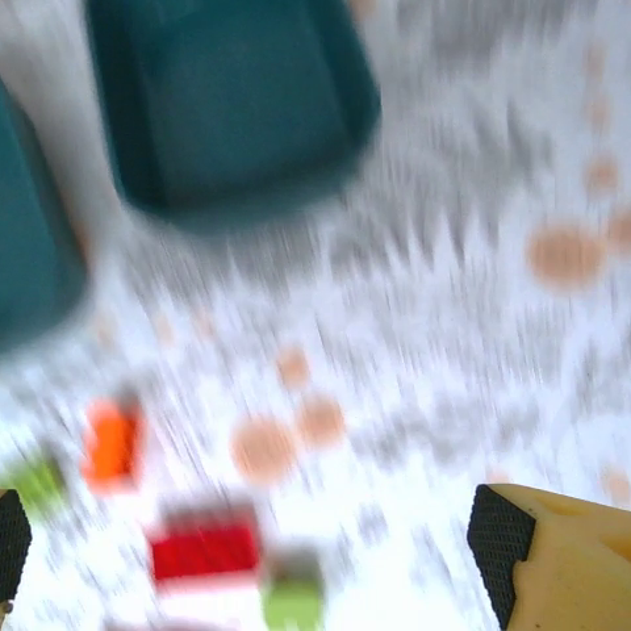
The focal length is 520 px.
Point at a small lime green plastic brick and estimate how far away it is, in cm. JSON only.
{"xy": [293, 604], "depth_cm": 28.1}
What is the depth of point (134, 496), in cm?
33.4
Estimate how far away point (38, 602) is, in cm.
33.3
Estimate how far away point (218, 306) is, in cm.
34.9
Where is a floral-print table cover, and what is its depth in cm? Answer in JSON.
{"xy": [444, 334], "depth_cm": 31.1}
